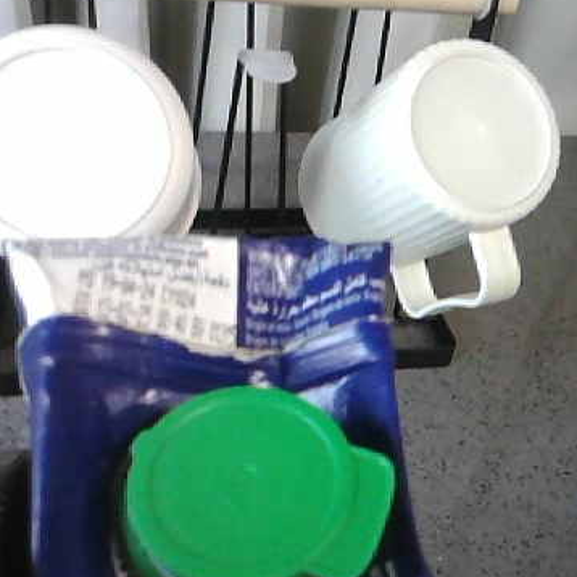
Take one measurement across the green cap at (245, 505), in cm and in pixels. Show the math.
Physical size ≈ 3.5 cm
Opposite edges: (124, 505), (389, 505)
Size in the image = 389 − 124 = 265 px
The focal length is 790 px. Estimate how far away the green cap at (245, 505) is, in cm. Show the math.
Distance = focal length × physical size / size in the image = 790 × 3.5 / 265 = 10.4 cm
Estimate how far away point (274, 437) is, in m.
0.110
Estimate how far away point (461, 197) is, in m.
0.297
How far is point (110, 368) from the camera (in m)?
0.117
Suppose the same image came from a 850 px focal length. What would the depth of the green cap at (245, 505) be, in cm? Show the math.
Distance = focal length × physical size / size in the image = 850 × 3.5 / 265 = 11.2 cm
